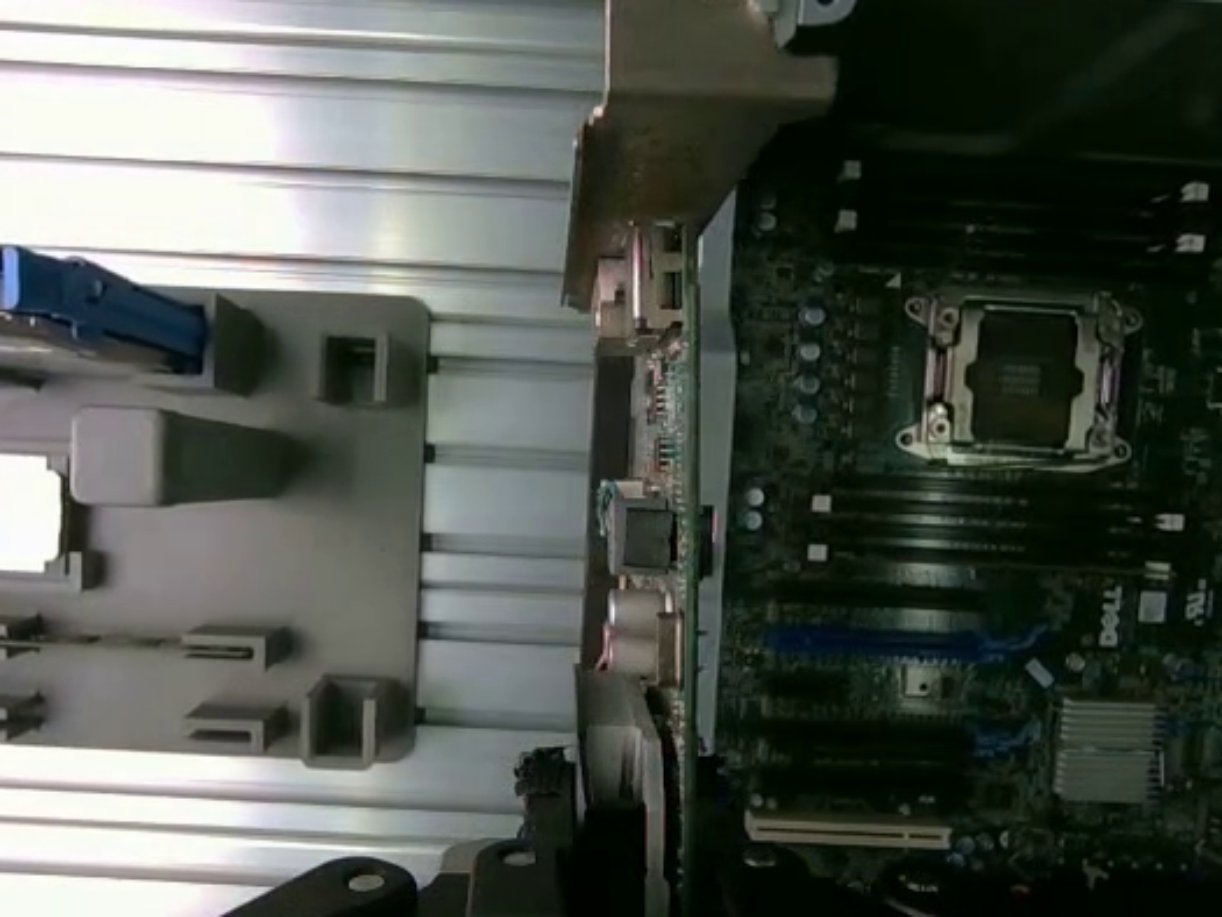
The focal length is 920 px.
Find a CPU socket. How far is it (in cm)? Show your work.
Pixel: (1025, 364)
Opposite edges: (925, 372), (1120, 386)
Apparent span = √((1120 − 925)² + (386 − 372)²) = 196 px
Actual span ≈ 8.4 cm
Depth = focal length × actual span ÷ apparent span = 920 × 8.4 ÷ 196 = 39.4 cm
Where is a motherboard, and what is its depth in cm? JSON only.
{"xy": [1020, 589], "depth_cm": 39.4}
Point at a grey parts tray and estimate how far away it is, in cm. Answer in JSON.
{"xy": [192, 620], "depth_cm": 40.9}
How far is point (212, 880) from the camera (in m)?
0.422
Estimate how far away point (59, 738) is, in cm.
41.1
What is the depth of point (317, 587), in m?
0.408
